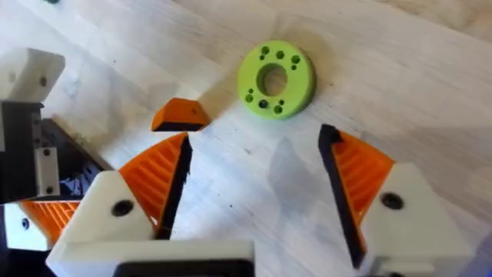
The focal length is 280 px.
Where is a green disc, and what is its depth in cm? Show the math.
Pixel: (275, 53)
Edges: (237, 80), (314, 80)
Apparent size = 314 - 237 = 77 px
Actual size ≈ 9.1 cm
Depth = focal length * actual size / apparent size = 280 * 9.1 / 77 = 33.1 cm
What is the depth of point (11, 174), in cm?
26.4
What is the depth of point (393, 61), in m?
0.291
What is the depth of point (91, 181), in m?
0.465
